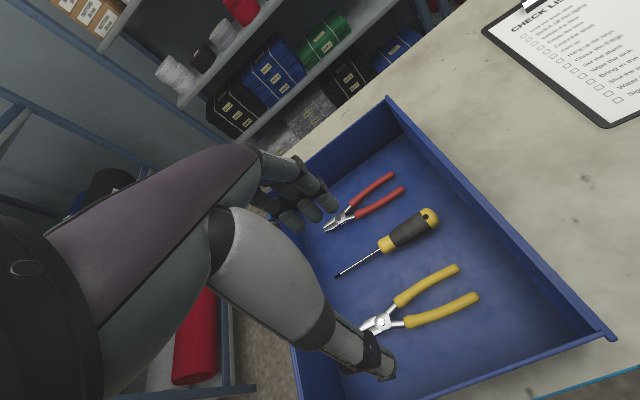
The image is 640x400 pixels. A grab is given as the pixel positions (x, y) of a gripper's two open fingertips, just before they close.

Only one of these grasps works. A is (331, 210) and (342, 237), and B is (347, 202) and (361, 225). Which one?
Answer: B

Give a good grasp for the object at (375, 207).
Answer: [[352, 193], [371, 225]]

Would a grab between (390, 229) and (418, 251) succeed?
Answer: Yes

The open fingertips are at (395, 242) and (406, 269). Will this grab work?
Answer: No

